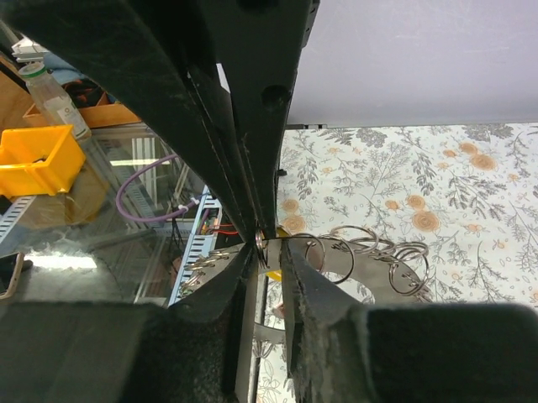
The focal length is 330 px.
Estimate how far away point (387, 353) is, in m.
0.031
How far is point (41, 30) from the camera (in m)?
0.056
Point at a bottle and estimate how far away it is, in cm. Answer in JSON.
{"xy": [50, 96], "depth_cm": 65.1}
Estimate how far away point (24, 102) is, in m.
1.977
